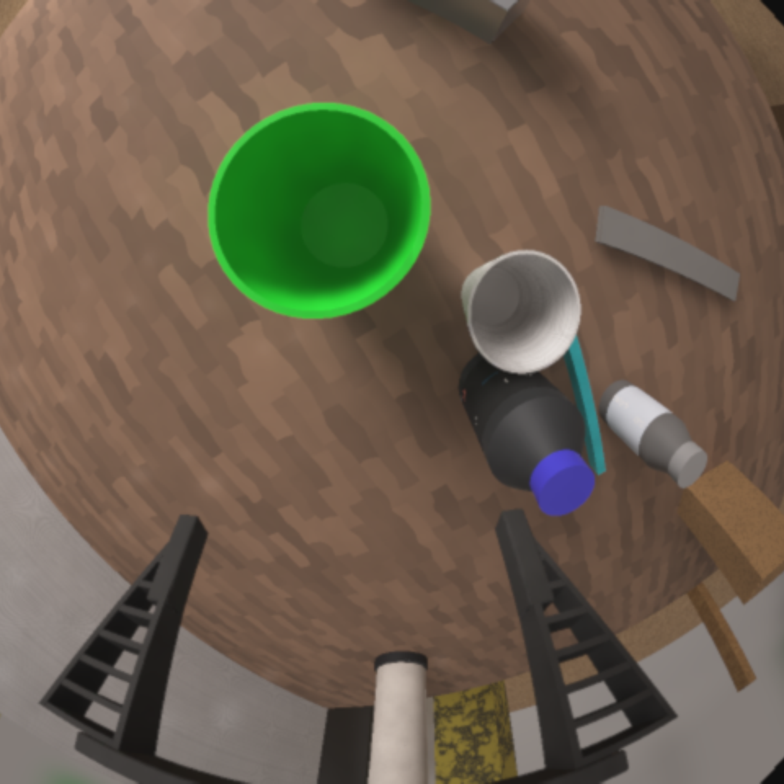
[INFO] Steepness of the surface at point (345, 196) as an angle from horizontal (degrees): 0
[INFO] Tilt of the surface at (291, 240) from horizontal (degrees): 74
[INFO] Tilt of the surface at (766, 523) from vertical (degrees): 0
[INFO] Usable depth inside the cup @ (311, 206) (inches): 4
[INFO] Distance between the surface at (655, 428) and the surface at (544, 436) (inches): 5
